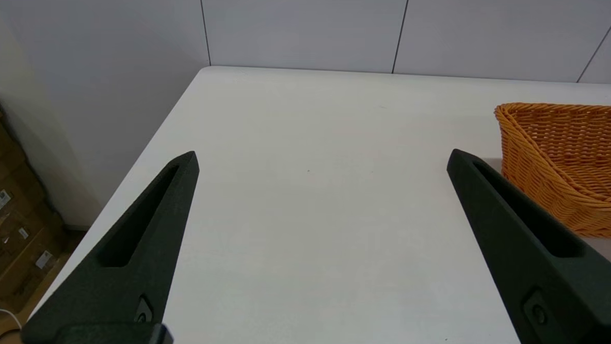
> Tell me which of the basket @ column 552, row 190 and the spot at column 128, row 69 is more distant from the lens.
The spot at column 128, row 69.
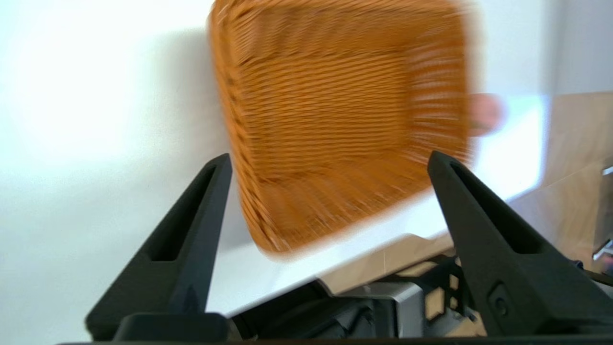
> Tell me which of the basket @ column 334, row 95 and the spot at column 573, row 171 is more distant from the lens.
The spot at column 573, row 171.
